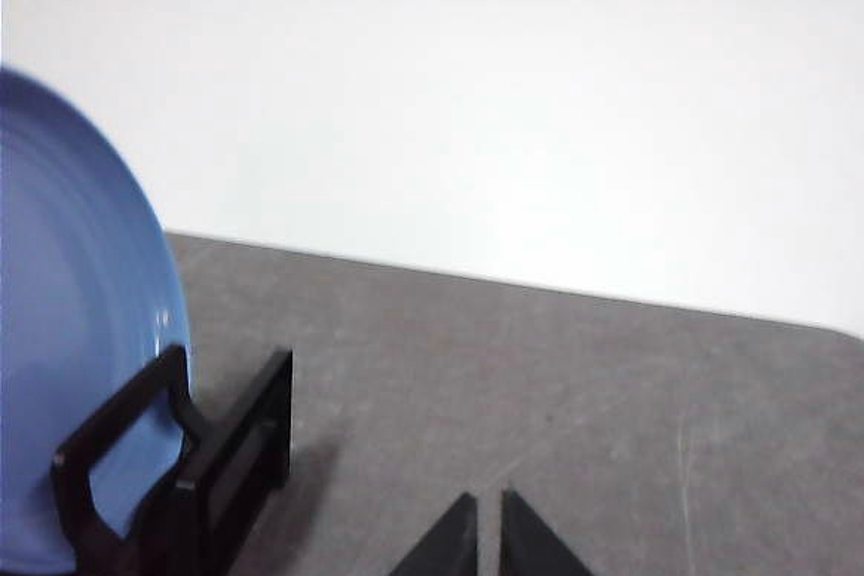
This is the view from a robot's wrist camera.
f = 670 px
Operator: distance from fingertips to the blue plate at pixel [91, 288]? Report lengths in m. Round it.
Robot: ~0.29 m
